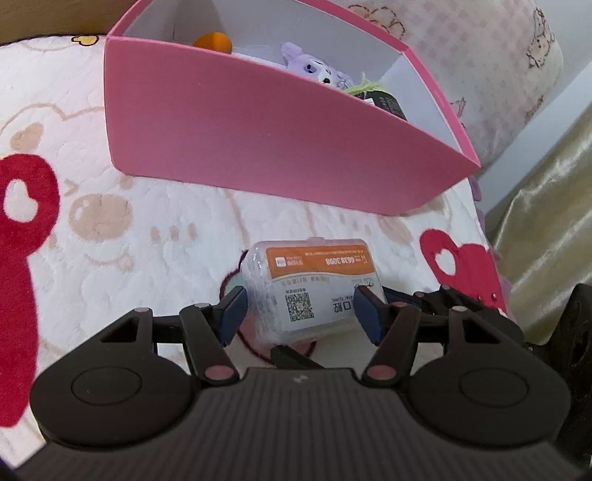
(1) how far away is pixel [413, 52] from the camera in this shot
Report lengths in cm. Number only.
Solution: 27.6
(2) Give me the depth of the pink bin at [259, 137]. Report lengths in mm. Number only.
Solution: 156
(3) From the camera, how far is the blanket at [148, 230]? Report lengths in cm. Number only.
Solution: 16.5
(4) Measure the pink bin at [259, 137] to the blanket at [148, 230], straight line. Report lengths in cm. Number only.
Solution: 9.5
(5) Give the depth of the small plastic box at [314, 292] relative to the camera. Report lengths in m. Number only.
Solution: 0.148
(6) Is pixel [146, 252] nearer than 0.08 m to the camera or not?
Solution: no
